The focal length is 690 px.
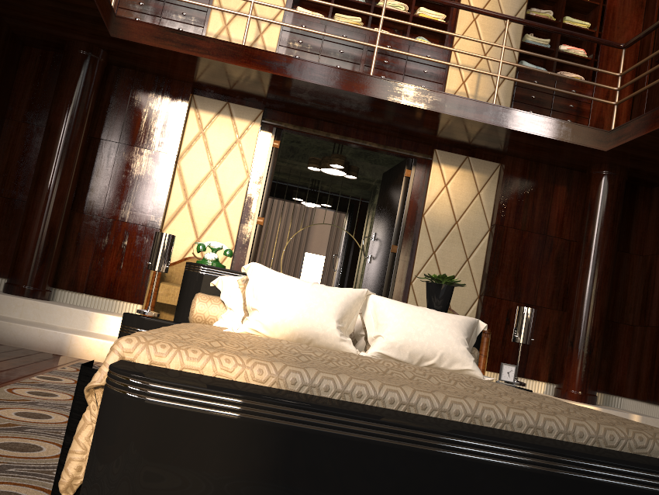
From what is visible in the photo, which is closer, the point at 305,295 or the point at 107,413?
the point at 107,413

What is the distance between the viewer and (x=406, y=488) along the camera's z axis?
1.25 metres

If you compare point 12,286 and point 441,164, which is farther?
point 441,164

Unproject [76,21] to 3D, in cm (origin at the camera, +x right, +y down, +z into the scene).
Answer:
(-175, -156, 472)

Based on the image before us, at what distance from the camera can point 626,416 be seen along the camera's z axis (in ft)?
16.8

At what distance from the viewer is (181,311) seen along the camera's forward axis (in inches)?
132

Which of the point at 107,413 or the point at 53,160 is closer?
the point at 107,413

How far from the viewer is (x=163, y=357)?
145cm

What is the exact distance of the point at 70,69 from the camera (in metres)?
5.09

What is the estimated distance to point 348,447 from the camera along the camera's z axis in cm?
124

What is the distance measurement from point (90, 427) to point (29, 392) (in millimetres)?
1443

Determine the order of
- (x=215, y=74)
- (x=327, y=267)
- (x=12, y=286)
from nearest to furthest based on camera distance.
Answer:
1. (x=12, y=286)
2. (x=215, y=74)
3. (x=327, y=267)

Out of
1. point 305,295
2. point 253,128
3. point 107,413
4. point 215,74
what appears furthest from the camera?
point 253,128

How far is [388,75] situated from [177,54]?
6.21ft

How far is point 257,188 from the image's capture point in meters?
5.80

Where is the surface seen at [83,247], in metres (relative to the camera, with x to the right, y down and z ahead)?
(-1.92, 0.00, 5.35)

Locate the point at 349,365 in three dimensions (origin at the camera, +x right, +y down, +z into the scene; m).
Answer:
(0.05, 0.31, 1.78)

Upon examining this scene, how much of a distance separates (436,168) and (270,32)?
1821 millimetres

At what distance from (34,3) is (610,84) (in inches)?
189

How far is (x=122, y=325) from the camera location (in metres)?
3.10

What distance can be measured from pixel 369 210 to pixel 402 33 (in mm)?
2123

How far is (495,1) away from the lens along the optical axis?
6095 mm

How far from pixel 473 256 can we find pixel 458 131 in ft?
3.54
